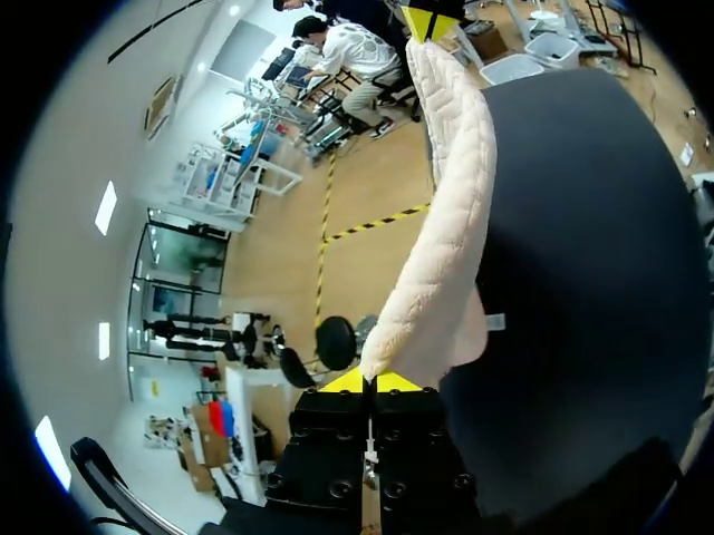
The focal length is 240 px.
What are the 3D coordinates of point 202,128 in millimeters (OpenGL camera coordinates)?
(-2623, 2362, -2528)

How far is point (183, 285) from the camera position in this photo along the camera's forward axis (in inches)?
124.33

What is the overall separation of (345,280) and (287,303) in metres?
0.810

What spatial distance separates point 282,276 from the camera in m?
2.359

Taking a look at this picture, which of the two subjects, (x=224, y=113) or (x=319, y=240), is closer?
(x=319, y=240)

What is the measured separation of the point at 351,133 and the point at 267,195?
177.0 centimetres

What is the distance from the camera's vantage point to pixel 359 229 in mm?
1741

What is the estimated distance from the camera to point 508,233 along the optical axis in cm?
39.9

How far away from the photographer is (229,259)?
386.1 cm

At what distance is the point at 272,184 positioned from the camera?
3040 millimetres

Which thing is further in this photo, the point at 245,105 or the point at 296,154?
the point at 296,154

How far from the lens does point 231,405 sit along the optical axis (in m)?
1.230

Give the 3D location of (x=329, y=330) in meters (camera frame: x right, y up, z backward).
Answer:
(-0.198, -0.288, -1.227)

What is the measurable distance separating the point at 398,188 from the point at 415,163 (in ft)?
0.742

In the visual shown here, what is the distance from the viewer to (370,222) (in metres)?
1.674

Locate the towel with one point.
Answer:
(446, 201)

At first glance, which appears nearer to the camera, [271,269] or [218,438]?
[218,438]

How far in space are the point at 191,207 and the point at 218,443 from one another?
10.248 ft
